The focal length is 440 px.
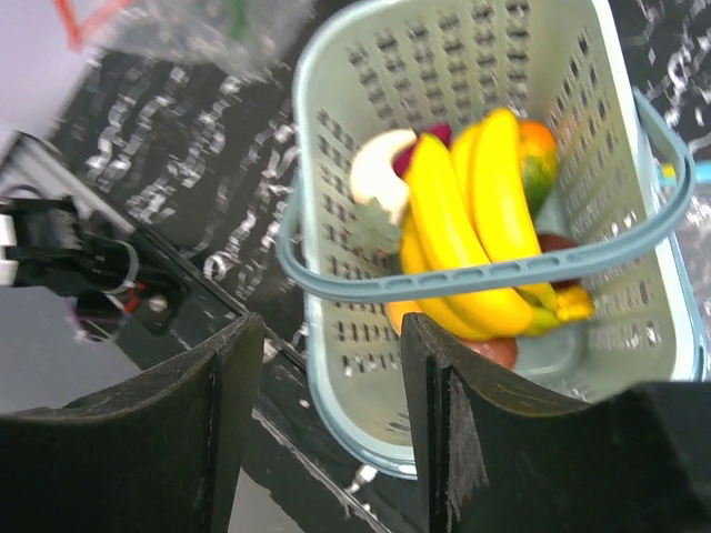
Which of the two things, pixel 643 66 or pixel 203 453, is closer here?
pixel 203 453

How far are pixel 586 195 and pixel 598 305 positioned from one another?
0.08 metres

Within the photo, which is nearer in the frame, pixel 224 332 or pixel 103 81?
pixel 224 332

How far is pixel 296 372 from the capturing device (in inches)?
17.59

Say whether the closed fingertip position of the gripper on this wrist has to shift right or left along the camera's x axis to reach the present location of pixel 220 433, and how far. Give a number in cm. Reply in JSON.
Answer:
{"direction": "left", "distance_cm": 2.2}

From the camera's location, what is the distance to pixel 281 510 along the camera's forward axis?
42.8 centimetres

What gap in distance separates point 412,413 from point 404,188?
8.80 inches

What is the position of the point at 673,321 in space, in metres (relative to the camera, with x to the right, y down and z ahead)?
(0.149, 0.024, 0.203)

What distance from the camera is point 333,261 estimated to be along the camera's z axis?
0.29 m

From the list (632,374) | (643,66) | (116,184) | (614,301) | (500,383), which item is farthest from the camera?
(116,184)

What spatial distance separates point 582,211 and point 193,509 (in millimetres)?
329

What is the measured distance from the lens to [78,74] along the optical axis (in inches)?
24.88

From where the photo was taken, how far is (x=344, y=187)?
0.34 metres

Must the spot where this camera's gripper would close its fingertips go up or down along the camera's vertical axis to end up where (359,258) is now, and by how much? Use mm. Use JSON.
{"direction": "up", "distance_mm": 26}

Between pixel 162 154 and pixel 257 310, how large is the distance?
0.25 m

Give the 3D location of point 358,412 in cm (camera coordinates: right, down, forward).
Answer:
(0.1, 8.4, 25.8)

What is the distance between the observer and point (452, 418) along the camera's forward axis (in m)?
0.08

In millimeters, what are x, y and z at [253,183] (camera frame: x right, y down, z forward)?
(-117, -99, 500)

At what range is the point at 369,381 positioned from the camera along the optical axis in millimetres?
302

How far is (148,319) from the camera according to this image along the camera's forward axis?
1.679ft

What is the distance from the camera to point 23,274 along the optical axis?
15.82 inches

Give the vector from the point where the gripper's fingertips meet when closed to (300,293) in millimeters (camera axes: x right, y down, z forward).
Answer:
(-50, 7, 310)

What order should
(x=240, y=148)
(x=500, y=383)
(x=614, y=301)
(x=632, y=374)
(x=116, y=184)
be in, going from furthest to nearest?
(x=116, y=184)
(x=240, y=148)
(x=614, y=301)
(x=632, y=374)
(x=500, y=383)

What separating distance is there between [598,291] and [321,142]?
0.22 metres

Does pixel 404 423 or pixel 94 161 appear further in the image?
pixel 94 161

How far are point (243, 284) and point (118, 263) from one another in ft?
0.47

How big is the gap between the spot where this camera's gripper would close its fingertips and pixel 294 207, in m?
0.14
